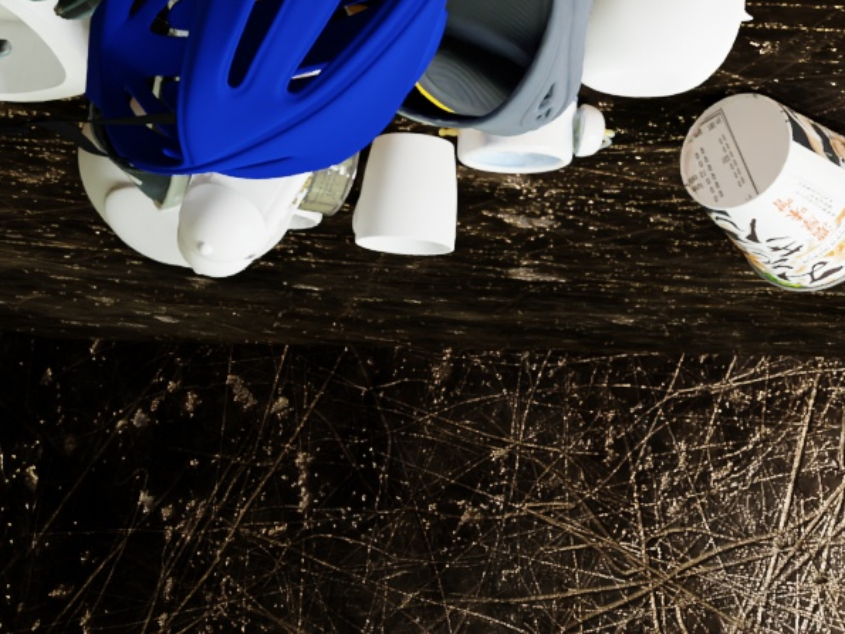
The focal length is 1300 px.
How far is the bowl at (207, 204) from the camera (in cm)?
101.8
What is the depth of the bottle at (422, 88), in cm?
80.3
